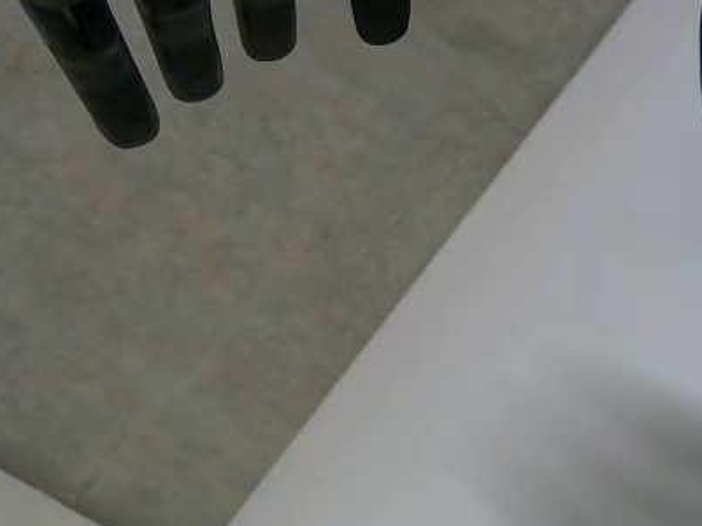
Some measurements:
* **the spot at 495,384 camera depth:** 41.6 centimetres
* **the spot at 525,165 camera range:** 64.1 centimetres
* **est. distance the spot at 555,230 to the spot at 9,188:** 47.0 centimetres
